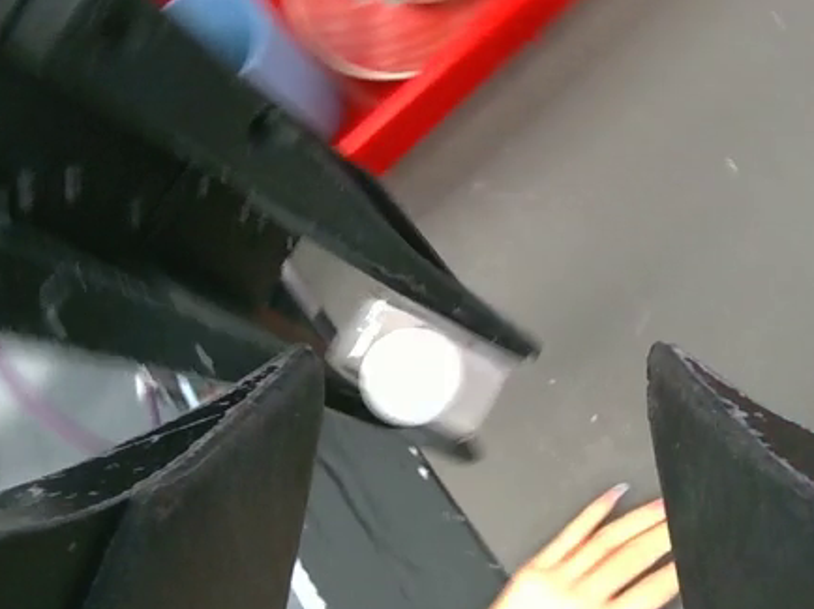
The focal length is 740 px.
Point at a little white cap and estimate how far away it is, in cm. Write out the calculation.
Position in the image: (411, 373)
Edge pixels: (359, 377), (462, 377)
Size in pixels = 462 − 359 = 103 px
Actual size ≈ 2.2 cm
Distance = focal length × actual size ÷ size in pixels = 740 × 2.2 ÷ 103 = 15.8 cm
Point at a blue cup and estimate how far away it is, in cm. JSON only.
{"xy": [227, 12], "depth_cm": 48.7}
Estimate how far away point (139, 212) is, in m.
0.160
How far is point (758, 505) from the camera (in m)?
0.083
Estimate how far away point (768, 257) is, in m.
0.465
